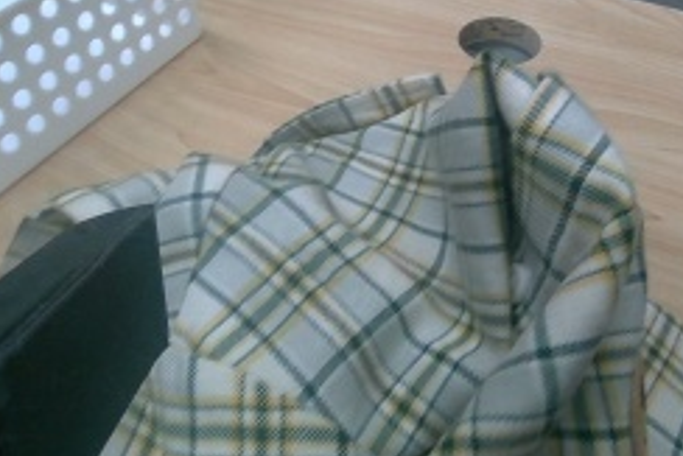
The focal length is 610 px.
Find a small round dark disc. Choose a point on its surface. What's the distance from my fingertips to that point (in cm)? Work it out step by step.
Where the fingertips would meet: pixel (435, 233), depth ≈ 11.2 cm
Small round dark disc: pixel (496, 34), depth ≈ 37.2 cm
Ahead = object depth - fingertip depth = 37.2 - 11.2 = 26.0 cm
Right of the fingertips ≈ 5.9 cm
Down from the fingertips ≈ -10.3 cm
Distance = sqrt(ahead^2 + right^2 + down^2) = sqrt(26.0^2 + 5.9^2 + (-10.3)^2) = 28.6 cm
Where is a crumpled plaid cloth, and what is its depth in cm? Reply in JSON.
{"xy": [412, 314], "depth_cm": 16.1}
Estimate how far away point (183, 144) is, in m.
0.309
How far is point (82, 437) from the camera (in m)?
0.071
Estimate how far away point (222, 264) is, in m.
0.159
